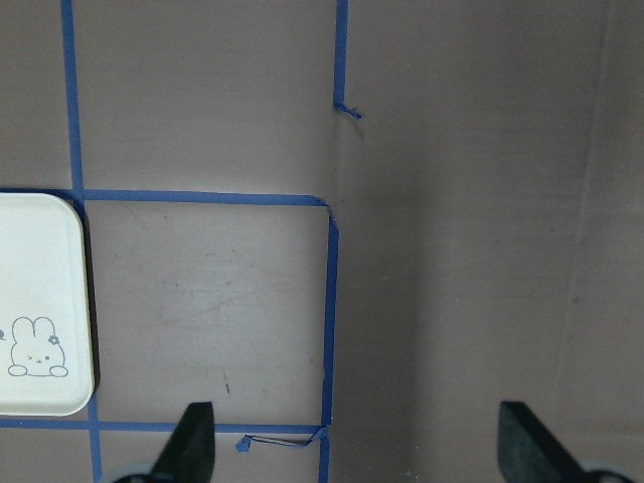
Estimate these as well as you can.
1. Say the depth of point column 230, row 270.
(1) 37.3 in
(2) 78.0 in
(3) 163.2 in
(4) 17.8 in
4
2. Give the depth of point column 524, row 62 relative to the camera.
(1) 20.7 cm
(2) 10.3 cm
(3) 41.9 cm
3
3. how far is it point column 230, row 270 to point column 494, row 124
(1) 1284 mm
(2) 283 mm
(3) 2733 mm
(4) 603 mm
2
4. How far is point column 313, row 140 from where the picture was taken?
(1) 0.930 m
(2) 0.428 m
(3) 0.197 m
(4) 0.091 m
2
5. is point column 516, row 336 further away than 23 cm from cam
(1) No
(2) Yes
2
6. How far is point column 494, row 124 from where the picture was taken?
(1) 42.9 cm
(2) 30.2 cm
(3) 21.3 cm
1
